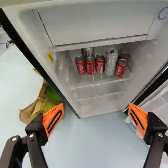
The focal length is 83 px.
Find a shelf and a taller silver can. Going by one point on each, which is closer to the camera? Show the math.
Shelf: at (97, 81), depth: about 49.2 cm
Taller silver can: at (112, 62), depth: about 44.0 cm
Compare the depths: 44.0 < 49.2
Closer: taller silver can
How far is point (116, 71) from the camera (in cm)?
49.8
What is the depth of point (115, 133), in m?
0.70
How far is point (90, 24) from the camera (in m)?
0.23
